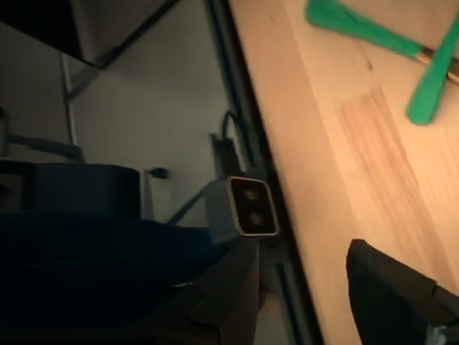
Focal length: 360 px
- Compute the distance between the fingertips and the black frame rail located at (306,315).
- Roughly 16.4 centimetres.
